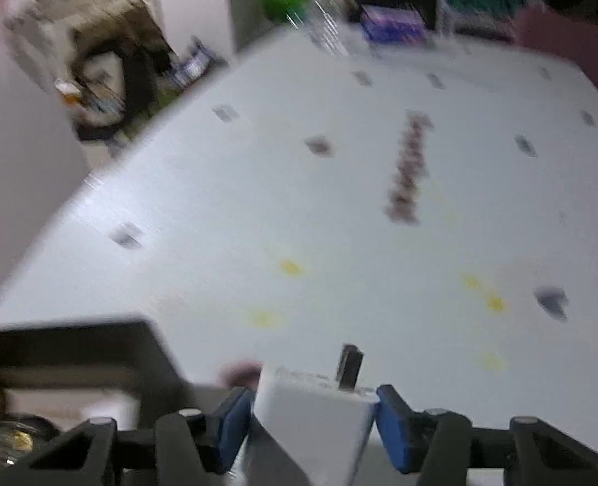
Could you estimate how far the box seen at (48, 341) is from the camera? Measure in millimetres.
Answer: About 208 mm
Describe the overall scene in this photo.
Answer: A gripper with blue-padded fingers is at the bottom of the view, with a white block-shaped object that has a dark prong between its fingers. Beyond it is a white surface with scattered dark marks, yellow spots and a reddish-brown strip. The background is blurry, with assorted items at the far end and clutter off to the left.
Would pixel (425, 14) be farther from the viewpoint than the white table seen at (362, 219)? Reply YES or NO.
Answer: YES
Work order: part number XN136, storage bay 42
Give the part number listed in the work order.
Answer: The part number is XN136.
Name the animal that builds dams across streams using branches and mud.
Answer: The beaver
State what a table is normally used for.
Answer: Putting things on, eating or working at
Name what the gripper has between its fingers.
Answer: A white block with a dark prong
